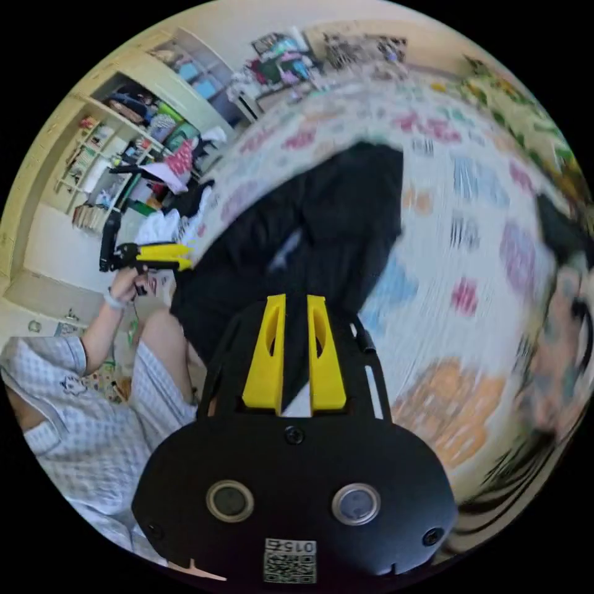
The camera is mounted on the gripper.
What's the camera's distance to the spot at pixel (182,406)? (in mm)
367 mm, roughly.
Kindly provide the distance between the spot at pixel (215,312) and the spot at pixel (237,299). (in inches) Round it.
I get 3 in.
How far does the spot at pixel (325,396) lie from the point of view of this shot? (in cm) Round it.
Close to 6 cm.
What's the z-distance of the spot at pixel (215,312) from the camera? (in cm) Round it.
Its depth is about 37 cm.
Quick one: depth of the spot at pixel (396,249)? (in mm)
Its depth is about 241 mm.
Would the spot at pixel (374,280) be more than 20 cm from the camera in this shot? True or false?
true
